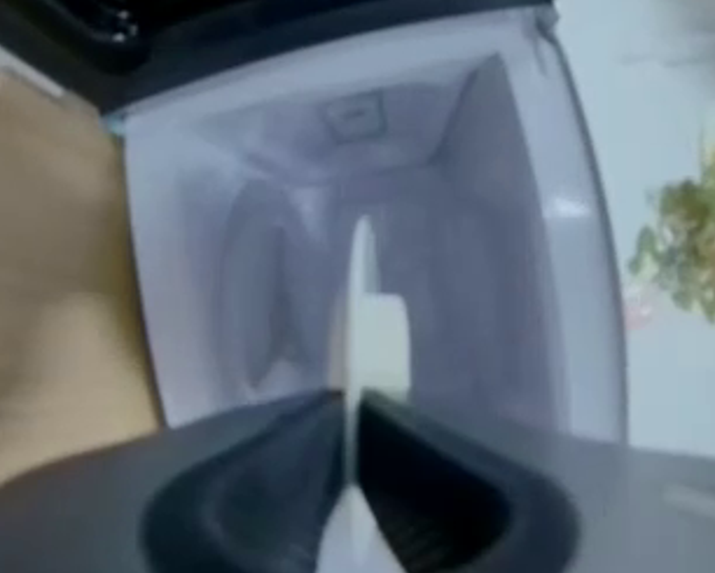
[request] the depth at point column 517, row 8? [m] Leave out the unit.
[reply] 0.120
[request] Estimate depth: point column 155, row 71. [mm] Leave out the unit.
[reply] 127
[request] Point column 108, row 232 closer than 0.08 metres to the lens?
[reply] No
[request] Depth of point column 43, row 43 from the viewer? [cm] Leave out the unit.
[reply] 8.7
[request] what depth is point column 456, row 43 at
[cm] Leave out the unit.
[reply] 13.5
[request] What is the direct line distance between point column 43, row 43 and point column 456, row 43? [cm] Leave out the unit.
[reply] 17.9
